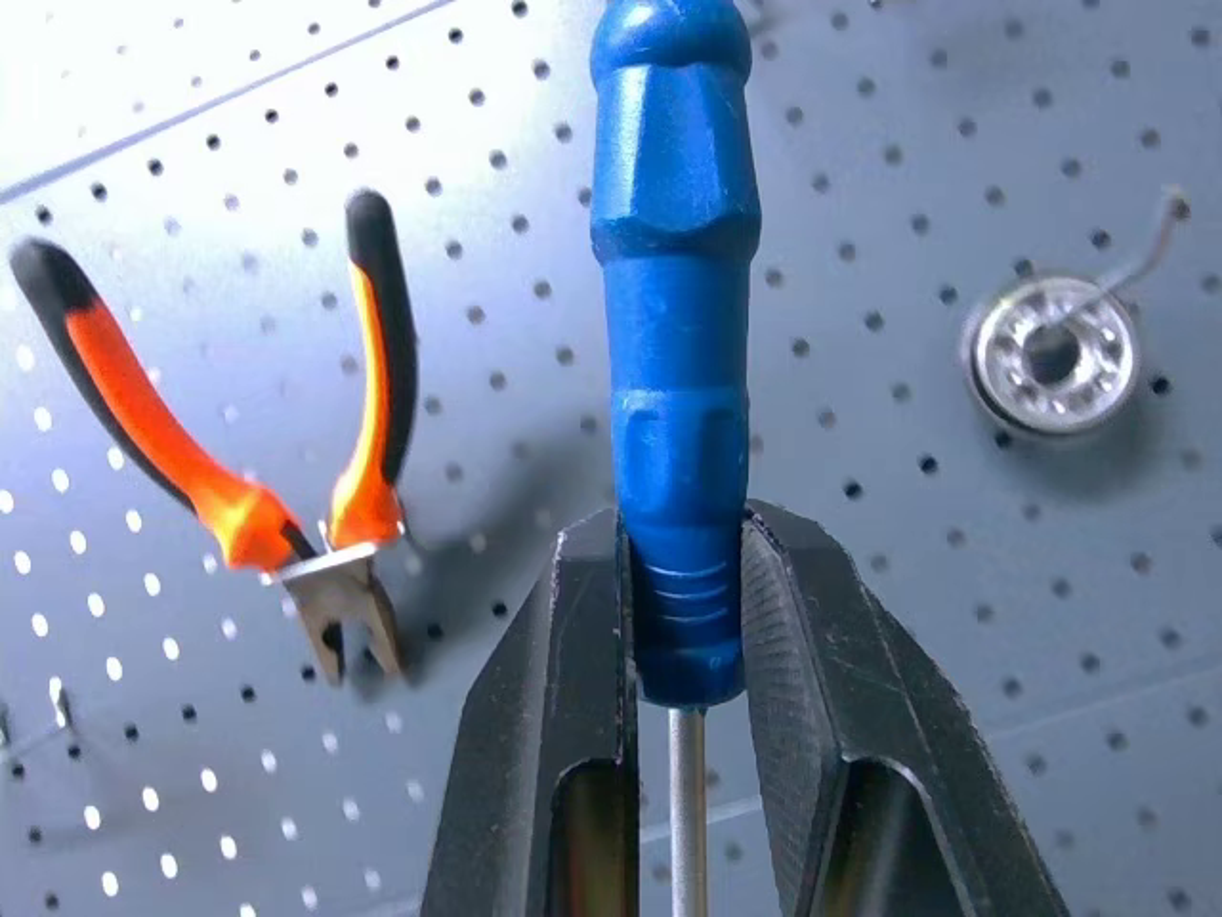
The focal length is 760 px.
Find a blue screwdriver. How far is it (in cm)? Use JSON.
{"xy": [676, 199], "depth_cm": 8.6}
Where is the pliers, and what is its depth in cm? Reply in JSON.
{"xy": [333, 587], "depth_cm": 23.6}
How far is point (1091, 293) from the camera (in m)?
0.236
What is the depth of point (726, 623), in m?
0.095
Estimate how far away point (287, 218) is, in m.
0.282
